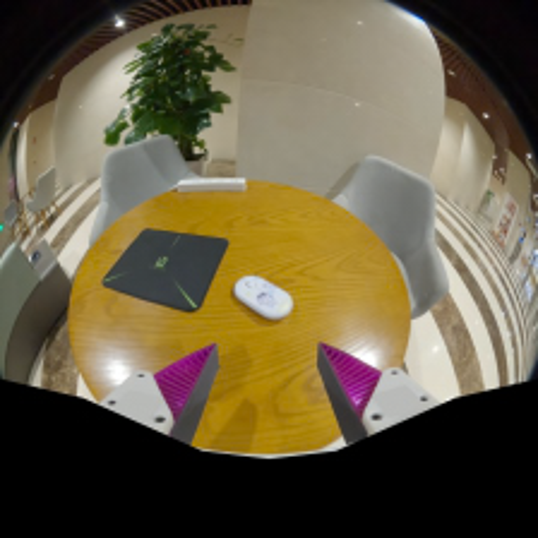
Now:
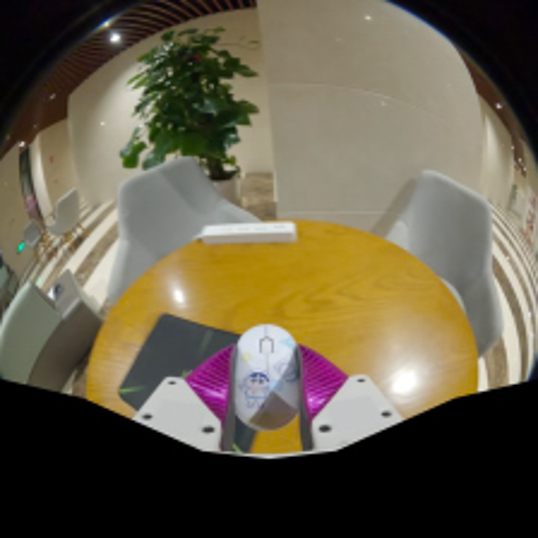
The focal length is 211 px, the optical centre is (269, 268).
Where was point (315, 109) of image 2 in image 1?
[276, 101]
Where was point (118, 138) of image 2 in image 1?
[98, 120]
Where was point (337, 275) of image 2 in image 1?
[273, 209]
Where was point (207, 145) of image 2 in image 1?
[182, 127]
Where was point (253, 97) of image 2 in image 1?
[228, 89]
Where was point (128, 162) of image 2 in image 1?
[110, 139]
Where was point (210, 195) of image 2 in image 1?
[181, 169]
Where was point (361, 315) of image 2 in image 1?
[288, 230]
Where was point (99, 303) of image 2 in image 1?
[70, 273]
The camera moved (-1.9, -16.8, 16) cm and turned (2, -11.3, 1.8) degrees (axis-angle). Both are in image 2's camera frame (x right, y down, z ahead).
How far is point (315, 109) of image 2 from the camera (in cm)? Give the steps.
Same point in image 1: (276, 101)
Lens distortion: too large to triangulate
Depth ~ 65.7 cm
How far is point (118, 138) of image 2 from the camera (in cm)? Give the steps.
Same point in image 1: (98, 120)
Lens distortion: too large to triangulate
Depth ~ 265.1 cm
